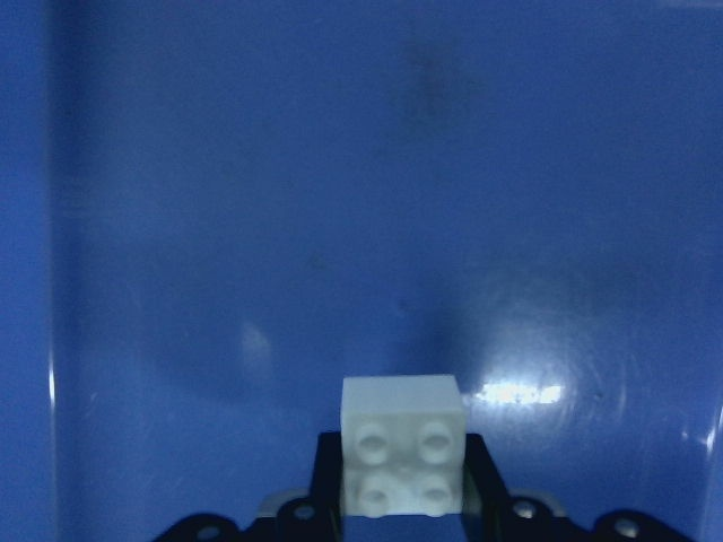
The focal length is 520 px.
Q1. From the viewpoint of this shot, is point (488, 384) under 14 inches away? Yes or no?
A1. Yes

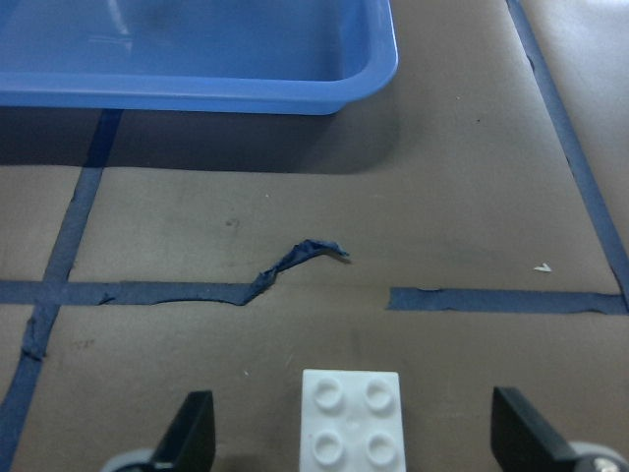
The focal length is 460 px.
Q2. From the viewpoint of this shot, is point (402, 371) under 10 inches away? Yes or no?
A2. Yes

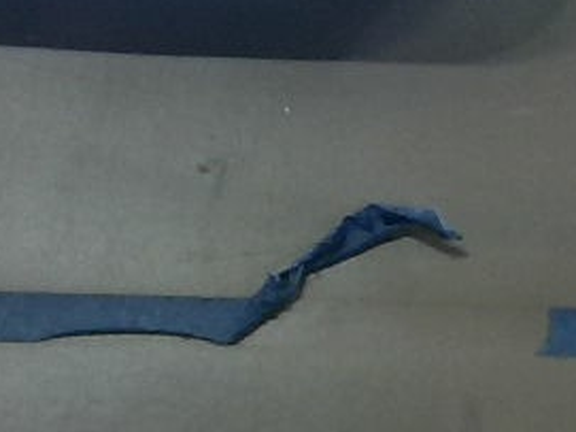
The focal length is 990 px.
Q3. From the viewpoint of this shot, is point (290, 377) under 4.5 inches away? Yes or no?
A3. No

